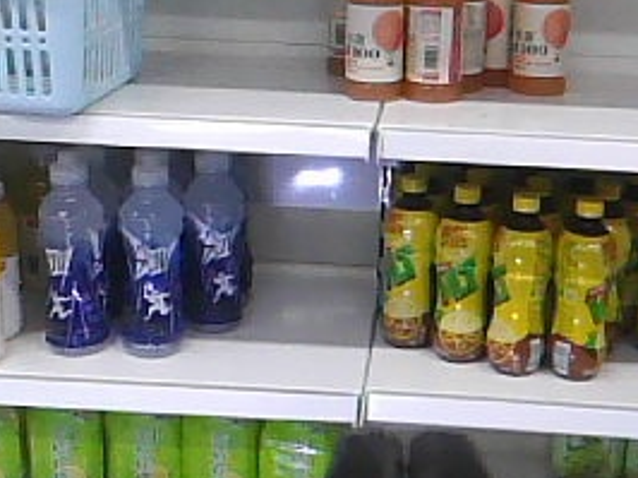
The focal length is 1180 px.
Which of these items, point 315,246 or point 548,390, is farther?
point 315,246

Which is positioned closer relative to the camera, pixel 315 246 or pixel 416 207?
pixel 416 207

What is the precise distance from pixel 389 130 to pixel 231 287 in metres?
0.350

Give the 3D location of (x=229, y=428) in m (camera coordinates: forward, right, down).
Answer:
(1.488, -0.112, 0.235)

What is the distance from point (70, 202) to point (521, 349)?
0.522 metres

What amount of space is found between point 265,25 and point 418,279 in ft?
1.308

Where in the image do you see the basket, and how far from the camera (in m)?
[15,20], 1.147 m

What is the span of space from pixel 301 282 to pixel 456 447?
1.468 metres

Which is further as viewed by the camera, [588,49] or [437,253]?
[588,49]

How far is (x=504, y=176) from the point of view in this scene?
131.9 cm

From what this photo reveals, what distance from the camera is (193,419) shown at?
149.0 cm

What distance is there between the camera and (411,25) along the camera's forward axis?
1.268 metres

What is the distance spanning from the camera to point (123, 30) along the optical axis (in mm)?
1288

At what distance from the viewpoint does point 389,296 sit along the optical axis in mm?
1386

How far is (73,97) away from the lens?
1.181 m

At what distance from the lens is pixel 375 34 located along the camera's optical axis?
1.264 meters

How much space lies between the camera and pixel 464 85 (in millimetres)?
1333

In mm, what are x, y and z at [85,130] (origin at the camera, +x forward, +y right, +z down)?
(1211, -234, -108)
